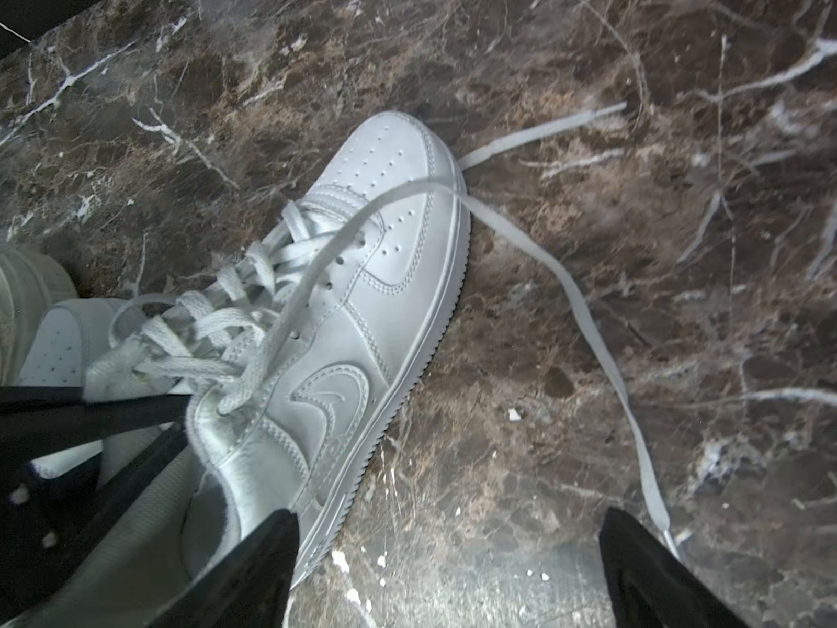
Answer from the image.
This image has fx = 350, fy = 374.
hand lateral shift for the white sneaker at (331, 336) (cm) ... left: 5.8
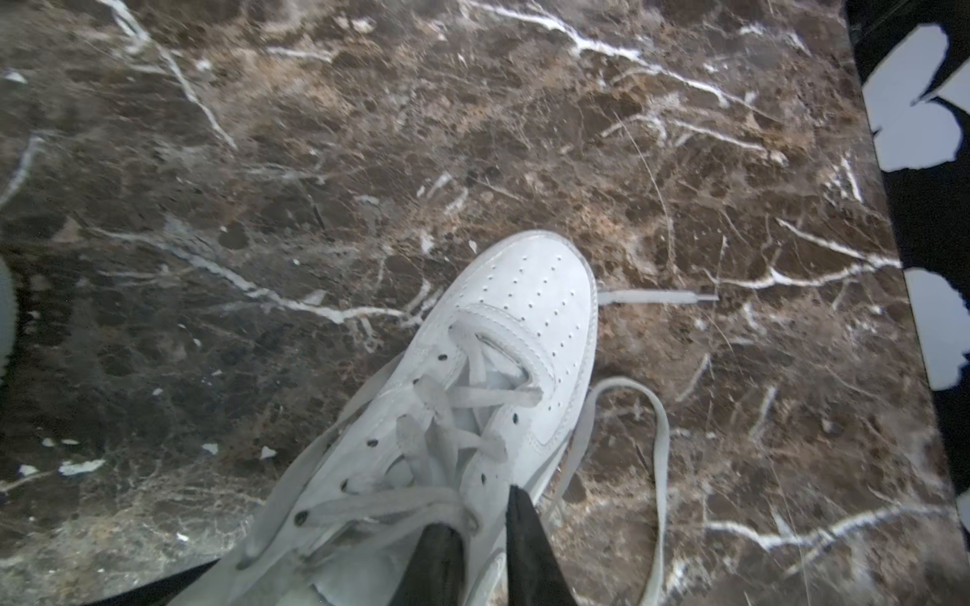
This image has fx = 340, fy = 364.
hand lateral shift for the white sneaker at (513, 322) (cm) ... right: 1.4
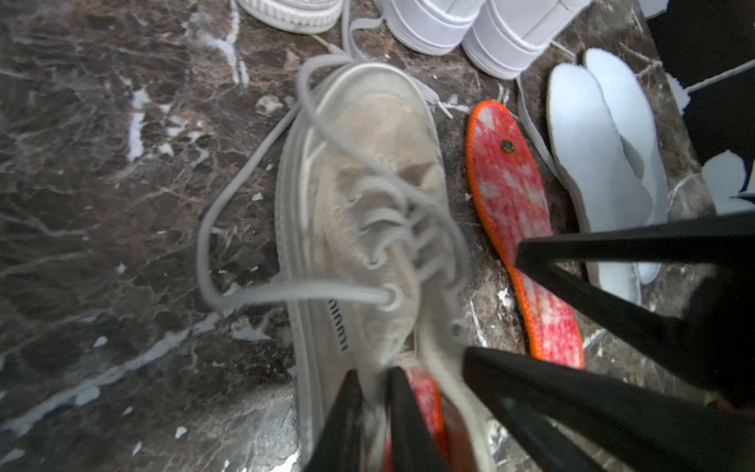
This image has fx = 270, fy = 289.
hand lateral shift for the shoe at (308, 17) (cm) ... left: 4.1
